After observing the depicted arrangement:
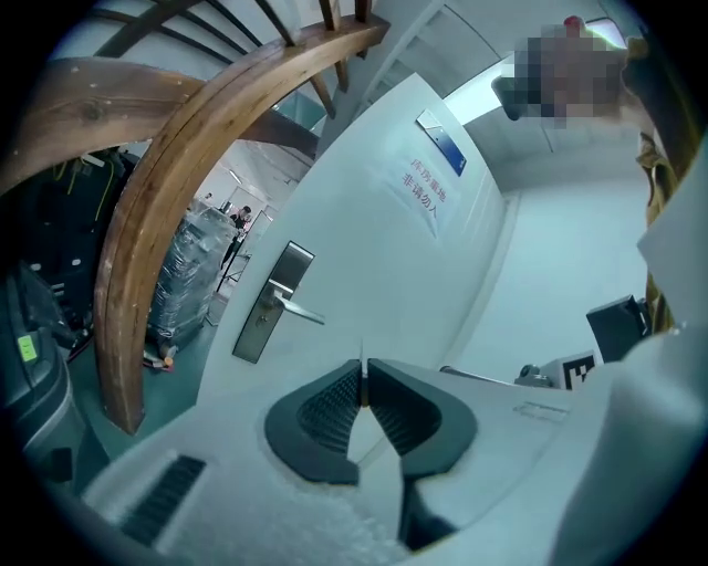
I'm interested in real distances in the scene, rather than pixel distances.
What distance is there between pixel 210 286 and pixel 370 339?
4.285 feet

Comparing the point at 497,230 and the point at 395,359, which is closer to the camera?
the point at 395,359

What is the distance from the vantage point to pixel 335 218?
40.8cm

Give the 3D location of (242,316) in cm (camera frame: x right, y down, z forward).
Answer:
(-27.2, 8.6, 35.7)

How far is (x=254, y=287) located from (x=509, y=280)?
3.281ft

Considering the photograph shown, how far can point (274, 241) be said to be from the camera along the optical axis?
363 mm

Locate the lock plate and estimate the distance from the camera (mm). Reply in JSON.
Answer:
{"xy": [270, 303], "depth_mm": 378}

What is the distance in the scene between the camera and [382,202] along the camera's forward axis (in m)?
0.448

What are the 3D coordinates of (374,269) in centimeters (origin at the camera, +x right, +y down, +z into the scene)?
(5.6, -3.6, 47.7)

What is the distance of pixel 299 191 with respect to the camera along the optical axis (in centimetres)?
36.2

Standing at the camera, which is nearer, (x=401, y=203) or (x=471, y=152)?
(x=401, y=203)

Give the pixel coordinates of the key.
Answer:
[364, 374]

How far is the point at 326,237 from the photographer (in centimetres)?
40.9

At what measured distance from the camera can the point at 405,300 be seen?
542 mm

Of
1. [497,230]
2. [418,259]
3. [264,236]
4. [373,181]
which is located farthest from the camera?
[497,230]

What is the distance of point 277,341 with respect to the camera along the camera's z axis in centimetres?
40.2

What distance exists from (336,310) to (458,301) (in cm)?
55.0

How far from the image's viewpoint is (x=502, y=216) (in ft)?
2.426

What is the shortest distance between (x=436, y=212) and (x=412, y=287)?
0.282 m

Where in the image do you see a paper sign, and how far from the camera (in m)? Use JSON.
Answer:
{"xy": [422, 189], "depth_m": 0.491}
